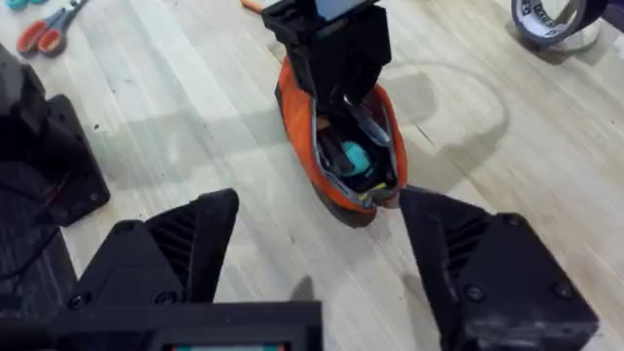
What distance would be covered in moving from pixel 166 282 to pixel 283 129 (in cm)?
37.4

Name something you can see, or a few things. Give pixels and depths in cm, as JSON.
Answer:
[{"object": "silvery pen", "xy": [366, 119], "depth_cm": 35.4}]

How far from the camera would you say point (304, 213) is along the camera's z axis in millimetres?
429

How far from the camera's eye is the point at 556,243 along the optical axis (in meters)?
0.387

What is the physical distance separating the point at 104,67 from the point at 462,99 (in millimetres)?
530

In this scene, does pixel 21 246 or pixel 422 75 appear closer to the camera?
pixel 422 75

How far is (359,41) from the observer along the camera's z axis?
297mm

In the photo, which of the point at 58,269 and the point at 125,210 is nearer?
the point at 125,210

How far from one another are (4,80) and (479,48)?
1.836ft

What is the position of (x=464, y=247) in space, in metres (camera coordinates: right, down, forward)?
(0.054, 0.028, 0.129)

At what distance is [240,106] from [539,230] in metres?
0.400

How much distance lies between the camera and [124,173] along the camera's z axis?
474mm

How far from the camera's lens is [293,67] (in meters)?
0.312

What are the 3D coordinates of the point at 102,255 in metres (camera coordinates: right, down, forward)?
(-0.075, 0.030, 0.125)

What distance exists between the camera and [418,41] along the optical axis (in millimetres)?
512

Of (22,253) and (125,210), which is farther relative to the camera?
(22,253)

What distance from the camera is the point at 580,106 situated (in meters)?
0.448

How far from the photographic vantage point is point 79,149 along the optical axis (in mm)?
475
